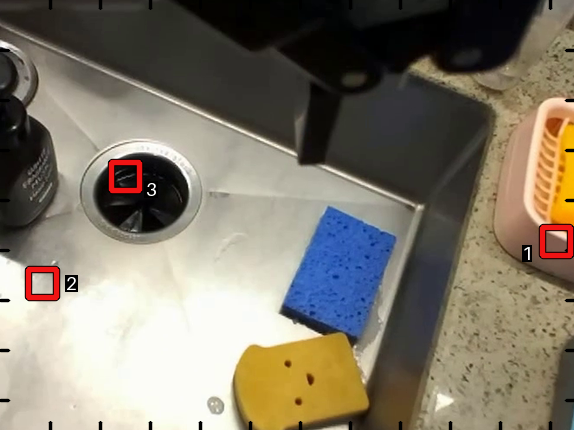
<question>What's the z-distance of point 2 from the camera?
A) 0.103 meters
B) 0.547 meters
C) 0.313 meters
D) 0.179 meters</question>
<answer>B) 0.547 meters</answer>
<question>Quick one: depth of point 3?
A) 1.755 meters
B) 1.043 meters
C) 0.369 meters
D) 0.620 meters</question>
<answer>D) 0.620 meters</answer>
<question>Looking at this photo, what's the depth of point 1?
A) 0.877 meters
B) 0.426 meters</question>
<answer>B) 0.426 meters</answer>
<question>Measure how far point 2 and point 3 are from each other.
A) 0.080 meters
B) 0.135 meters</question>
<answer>B) 0.135 meters</answer>
